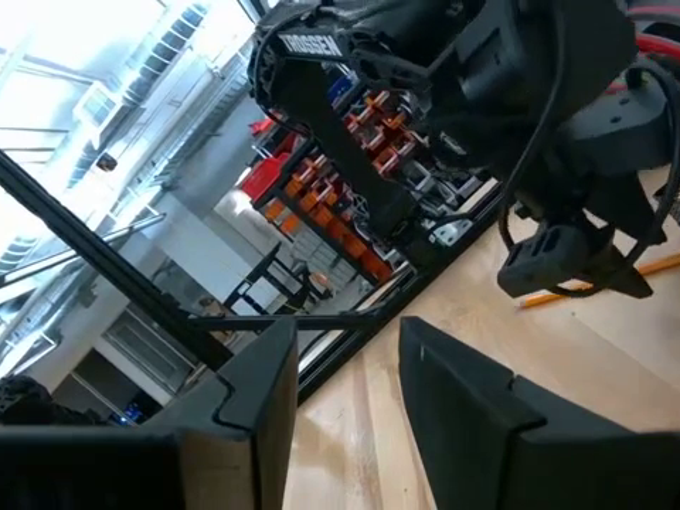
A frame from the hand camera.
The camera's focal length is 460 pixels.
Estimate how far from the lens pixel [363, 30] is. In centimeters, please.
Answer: ~30.9 centimeters.
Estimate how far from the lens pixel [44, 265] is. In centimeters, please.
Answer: ~401.8 centimeters.
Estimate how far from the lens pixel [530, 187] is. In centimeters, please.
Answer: ~32.6 centimeters.
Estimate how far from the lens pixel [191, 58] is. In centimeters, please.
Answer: ~429.9 centimeters.
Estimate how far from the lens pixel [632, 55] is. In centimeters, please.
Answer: ~24.7 centimeters.
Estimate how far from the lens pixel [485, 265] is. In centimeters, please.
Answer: ~61.6 centimeters.
